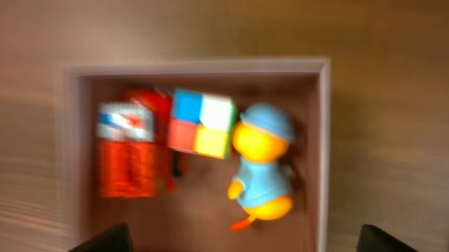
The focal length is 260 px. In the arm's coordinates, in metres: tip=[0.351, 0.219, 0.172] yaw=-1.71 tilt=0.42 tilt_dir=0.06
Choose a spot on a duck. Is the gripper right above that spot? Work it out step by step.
Duck: pixel (260, 189)
Where the gripper would land: (260, 178)
Gap right in the picture ~ -0.001 m
Gap up in the picture ~ -0.009 m
Picture right, in the arm's axes = (cos(yaw), sin(yaw)) = (cos(-1.71), sin(-1.71)) = (-0.139, -0.990)
Picture up, in the arm's axes = (-sin(yaw), cos(yaw)) = (0.990, -0.139)
Move = gap right * picture right + gap up * picture up = -0.001 * (-0.139, -0.990) + (-0.009) * (0.990, -0.139) = (-0.009, 0.002) m
Target = tip + move = (0.351, 0.219) + (-0.009, 0.002) = (0.342, 0.221) m
Length of the move = sqrt((-0.009)**2 + 0.002**2) = 0.009 m
Lined up (within 0.02 m)? 0.009 < 0.02, so yes
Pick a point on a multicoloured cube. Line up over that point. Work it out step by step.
Multicoloured cube: pixel (204, 111)
Where the gripper would land: (260, 178)
Gap right in the picture ~ -0.051 m
Gap up in the picture ~ 0.060 m
Picture right, in the arm's axes = (cos(yaw), sin(yaw)) = (cos(-1.71), sin(-1.71)) = (-0.139, -0.990)
Picture up, in the arm's axes = (-sin(yaw), cos(yaw)) = (0.990, -0.139)
Move = gap right * picture right + gap up * picture up = -0.051 * (-0.139, -0.990) + 0.060 * (0.990, -0.139) = (0.066, 0.042) m
Target = tip + move = (0.351, 0.219) + (0.066, 0.042) = (0.417, 0.261) m
Length of the move = sqrt(0.066**2 + 0.042**2) = 0.078 m
Lined up already (within 0.02 m)? 0.078 >= 0.02, so no
